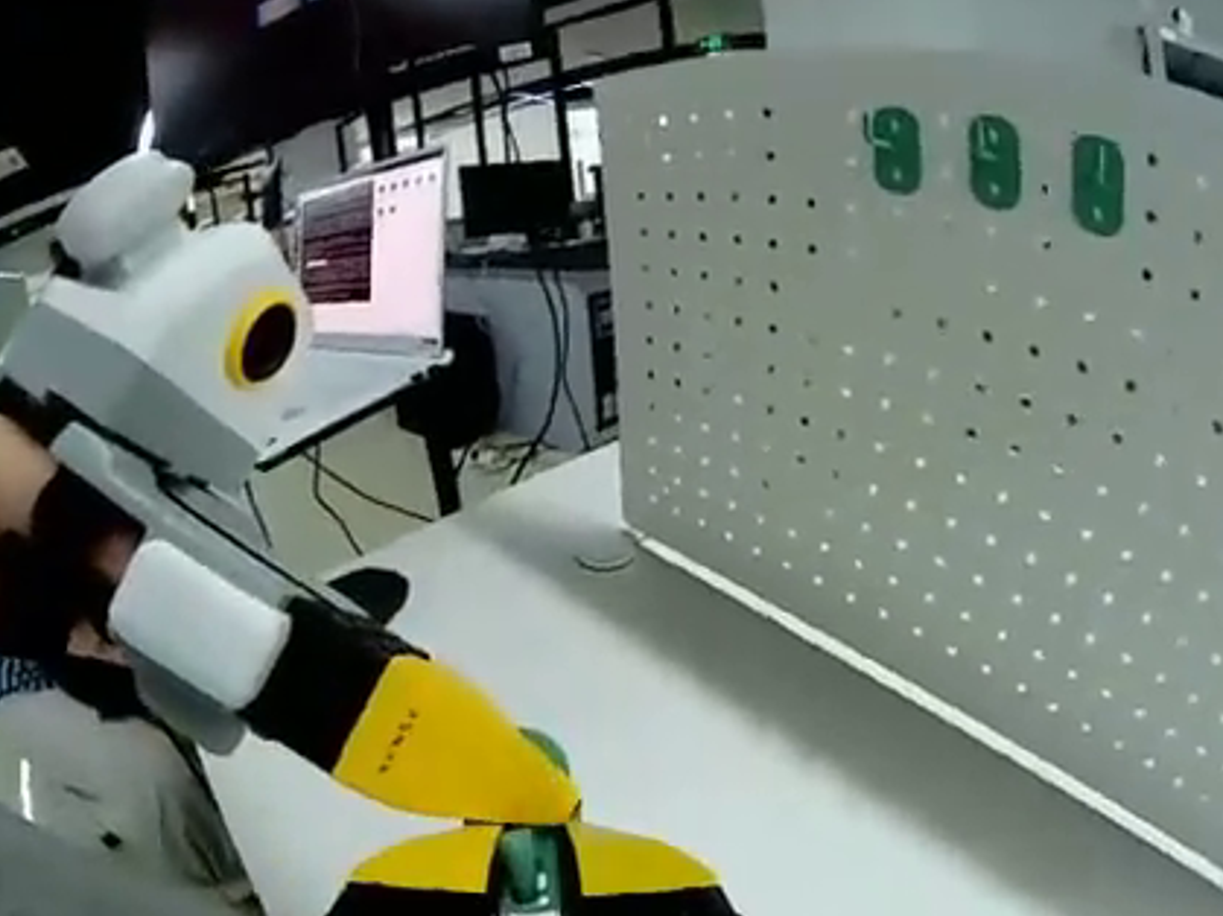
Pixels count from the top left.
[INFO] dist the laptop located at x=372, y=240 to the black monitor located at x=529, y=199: 2250 mm.
